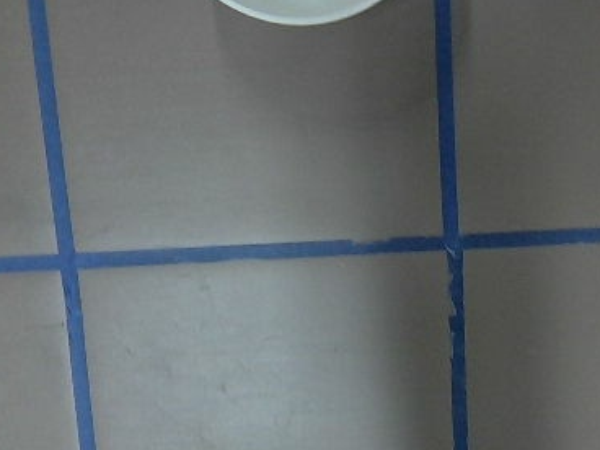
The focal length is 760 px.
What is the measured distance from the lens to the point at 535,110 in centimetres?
45.9

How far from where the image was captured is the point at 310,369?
48.5 cm

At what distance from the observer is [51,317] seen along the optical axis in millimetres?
488

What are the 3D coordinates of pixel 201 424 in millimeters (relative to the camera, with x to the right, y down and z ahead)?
(-63, 129, 492)

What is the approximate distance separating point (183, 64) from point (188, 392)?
20.5 cm

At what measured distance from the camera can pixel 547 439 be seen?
0.483 metres

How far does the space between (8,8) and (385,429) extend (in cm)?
34.5

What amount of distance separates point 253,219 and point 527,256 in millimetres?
174

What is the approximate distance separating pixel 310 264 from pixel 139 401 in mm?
141

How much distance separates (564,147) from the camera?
46.0 cm

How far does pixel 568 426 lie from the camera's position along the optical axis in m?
0.481

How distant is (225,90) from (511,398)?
26.7 centimetres

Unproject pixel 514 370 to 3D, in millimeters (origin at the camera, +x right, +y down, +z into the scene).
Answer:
(139, 95, 478)

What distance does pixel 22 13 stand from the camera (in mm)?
468

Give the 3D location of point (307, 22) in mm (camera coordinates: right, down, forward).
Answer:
(4, -104, 395)

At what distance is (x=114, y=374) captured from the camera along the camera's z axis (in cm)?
49.1

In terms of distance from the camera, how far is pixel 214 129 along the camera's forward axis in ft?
1.545

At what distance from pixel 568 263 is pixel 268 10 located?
0.240 metres
